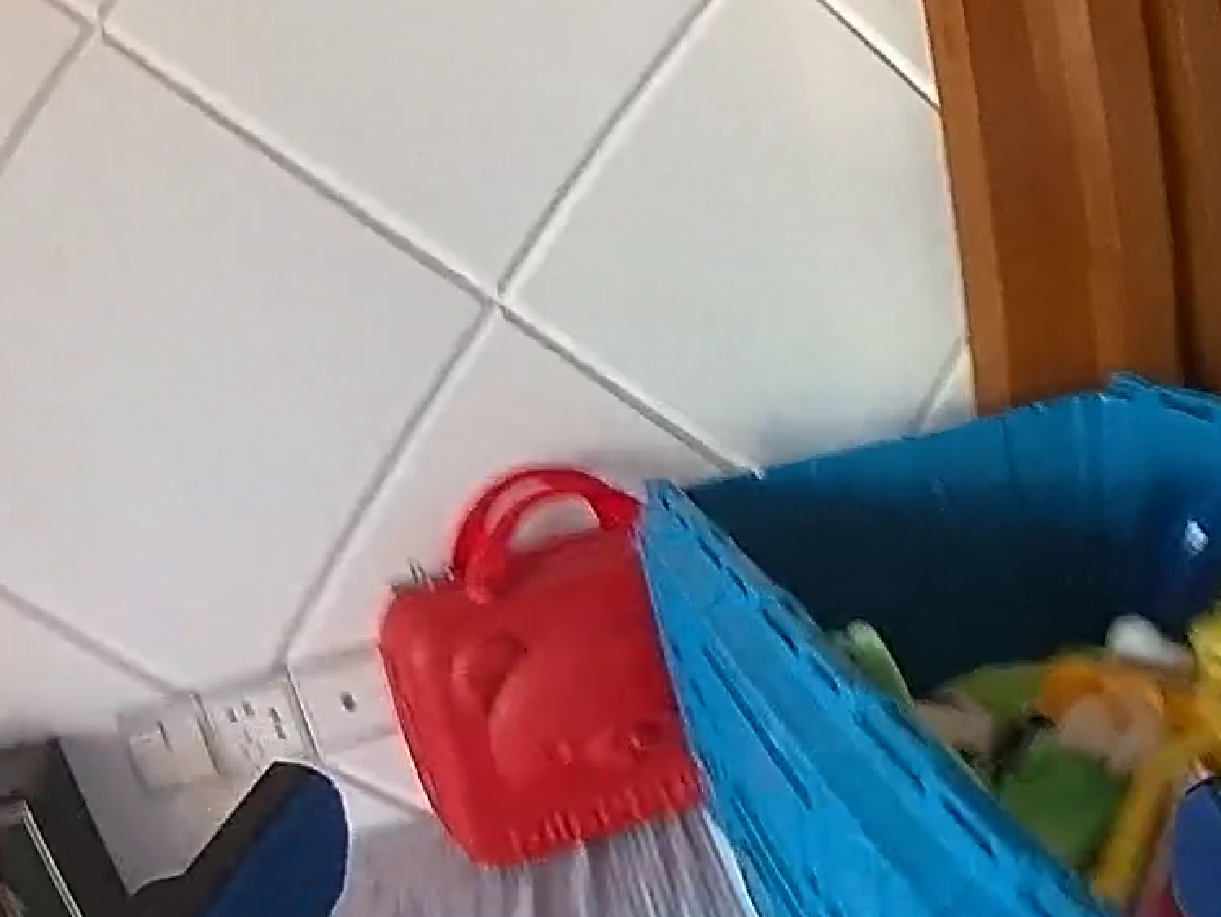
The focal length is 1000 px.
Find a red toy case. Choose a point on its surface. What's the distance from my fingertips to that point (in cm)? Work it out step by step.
Where the fingertips would meet: pixel (749, 746), depth ≈ 13.1 cm
Red toy case: pixel (538, 681), depth ≈ 69.0 cm
Forward = object depth − fingertip depth = 69.0 − 13.1 = 55.9 cm
Right of the fingertips ≈ -15.1 cm
Down from the fingertips ≈ 10.4 cm
Total distance = √(forward² + right² + down²) = √(55.9² + (-15.1)² + 10.4²) = 58.8 cm
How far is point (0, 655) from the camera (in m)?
0.634
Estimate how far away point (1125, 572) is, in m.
0.758
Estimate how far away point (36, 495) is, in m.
0.635
